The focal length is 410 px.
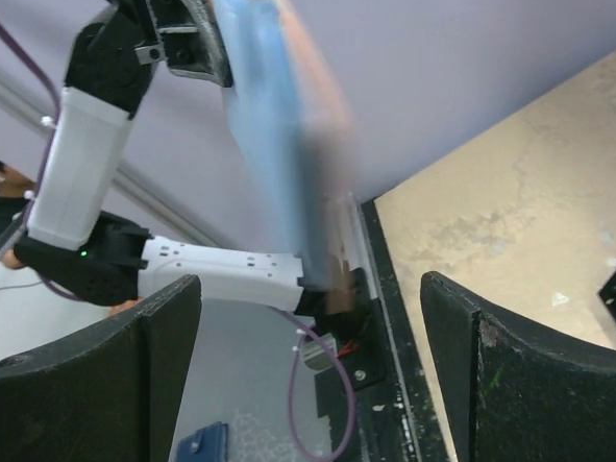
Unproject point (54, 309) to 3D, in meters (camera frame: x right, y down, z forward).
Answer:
(-1.505, 0.465, 2.418)

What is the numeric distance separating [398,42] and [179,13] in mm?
477

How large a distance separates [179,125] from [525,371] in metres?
0.71

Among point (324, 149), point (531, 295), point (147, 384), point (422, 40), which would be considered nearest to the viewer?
point (147, 384)

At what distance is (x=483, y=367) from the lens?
93 millimetres

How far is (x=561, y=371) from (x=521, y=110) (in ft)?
2.35

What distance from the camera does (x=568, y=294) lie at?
1.493 feet

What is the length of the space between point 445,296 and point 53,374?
9.7 centimetres

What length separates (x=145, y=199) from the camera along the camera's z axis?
30.25 inches

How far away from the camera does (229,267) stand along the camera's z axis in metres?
0.50

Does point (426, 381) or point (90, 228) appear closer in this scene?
point (90, 228)

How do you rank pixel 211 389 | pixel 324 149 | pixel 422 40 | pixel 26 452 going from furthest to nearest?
pixel 211 389 > pixel 422 40 > pixel 324 149 > pixel 26 452

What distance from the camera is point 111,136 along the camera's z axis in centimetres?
36.4

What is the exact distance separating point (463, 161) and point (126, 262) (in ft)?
1.77

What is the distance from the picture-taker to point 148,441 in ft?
0.33

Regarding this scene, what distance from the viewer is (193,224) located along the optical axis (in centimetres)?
84.3

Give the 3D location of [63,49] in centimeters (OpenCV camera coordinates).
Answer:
(-36.3, -26.8, 60.4)

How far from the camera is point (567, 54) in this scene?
638 mm

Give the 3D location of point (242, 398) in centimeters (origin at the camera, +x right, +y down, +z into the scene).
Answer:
(-11.2, 28.6, 69.2)

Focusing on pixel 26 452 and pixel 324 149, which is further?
pixel 324 149

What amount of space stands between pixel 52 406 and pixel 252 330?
737mm

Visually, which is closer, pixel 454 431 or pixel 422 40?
pixel 454 431

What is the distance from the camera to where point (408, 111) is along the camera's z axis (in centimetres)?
70.0
